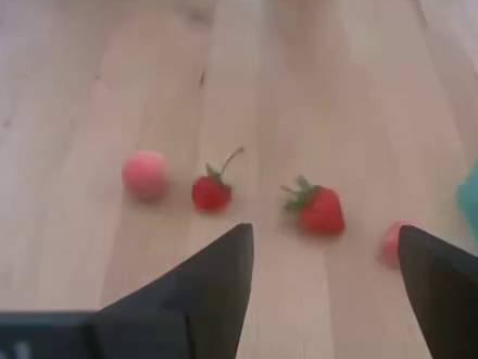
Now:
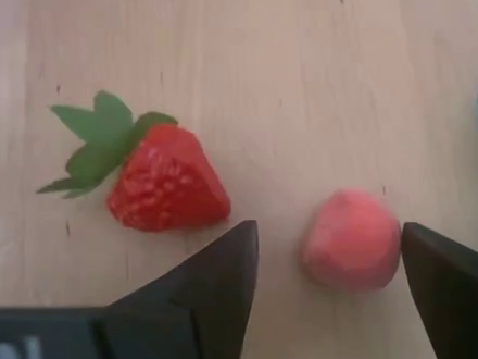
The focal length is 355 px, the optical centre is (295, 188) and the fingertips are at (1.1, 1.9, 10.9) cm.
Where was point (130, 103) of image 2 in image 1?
[310, 181]
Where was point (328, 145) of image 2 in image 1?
[385, 207]
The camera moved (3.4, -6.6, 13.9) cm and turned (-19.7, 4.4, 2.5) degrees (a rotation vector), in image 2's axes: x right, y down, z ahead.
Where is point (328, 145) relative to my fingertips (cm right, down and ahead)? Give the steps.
Same point in image 1: (385, 207)
Lens distortion: small
Without the rotation = (385, 207) rotated by (19.7, -4.4, -2.5) degrees = (358, 79)
Parallax in y = 79 - 145 = -66 px
Pixels from centre = 79 - 188 = -109 px
Depth = (focal length · move down - pixels from centre · move ahead) / parallax = (355 · (-6.6) - (-109) · 13.9) / (-66) = (-2343 - (-1515.1)) / (-66) = -827.9 / (-66) = 12.5 cm
Right of the camera = (x - centre x) · depth / focal length = (328 - 295) · 12.5 / 355 = 1.2 cm
Down from the camera = (y - centre y) · depth / focal length = (145 - 188) · 12.5 / 355 = -1.5 cm
Offset = (right, down, depth) - fingertips = (1.2, -1.5, 12.5) - (1.1, 1.9, 10.9) = (0.1, -3.4, 1.6) cm
Between the fingers? no
